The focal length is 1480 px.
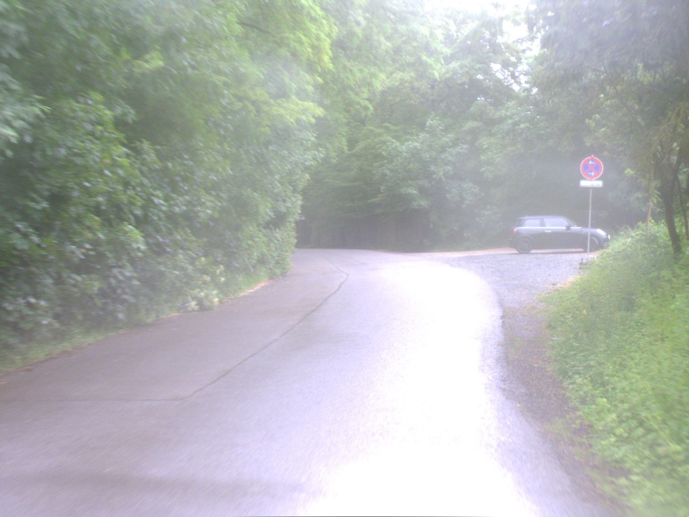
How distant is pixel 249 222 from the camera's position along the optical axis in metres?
32.2

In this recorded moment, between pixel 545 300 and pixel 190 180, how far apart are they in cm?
888

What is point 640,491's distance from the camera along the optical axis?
34.2 ft

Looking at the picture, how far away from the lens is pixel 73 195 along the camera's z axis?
17132 mm

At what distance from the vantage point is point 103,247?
19.8m

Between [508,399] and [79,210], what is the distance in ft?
20.0

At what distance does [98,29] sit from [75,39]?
205cm

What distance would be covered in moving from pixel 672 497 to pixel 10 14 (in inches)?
268

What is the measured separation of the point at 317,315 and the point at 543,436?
12.7 metres

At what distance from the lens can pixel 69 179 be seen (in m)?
16.0

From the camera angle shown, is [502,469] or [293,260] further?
[293,260]

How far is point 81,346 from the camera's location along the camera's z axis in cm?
1915

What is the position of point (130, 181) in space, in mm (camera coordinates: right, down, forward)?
(-2800, -1003, 19356)

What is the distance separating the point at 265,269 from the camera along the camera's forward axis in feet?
115

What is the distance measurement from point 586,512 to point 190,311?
1769 cm

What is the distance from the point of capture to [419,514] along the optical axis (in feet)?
28.0

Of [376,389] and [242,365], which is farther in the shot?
[242,365]

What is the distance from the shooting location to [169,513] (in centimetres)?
852

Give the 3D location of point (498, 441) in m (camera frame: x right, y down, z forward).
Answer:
(1.21, 1.44, 11.63)

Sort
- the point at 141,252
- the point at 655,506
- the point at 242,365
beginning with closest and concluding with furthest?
the point at 655,506, the point at 242,365, the point at 141,252

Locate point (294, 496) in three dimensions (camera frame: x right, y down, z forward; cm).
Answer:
(-31, 143, 896)

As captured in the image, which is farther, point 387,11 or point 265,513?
point 387,11

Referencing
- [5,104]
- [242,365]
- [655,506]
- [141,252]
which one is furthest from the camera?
[141,252]
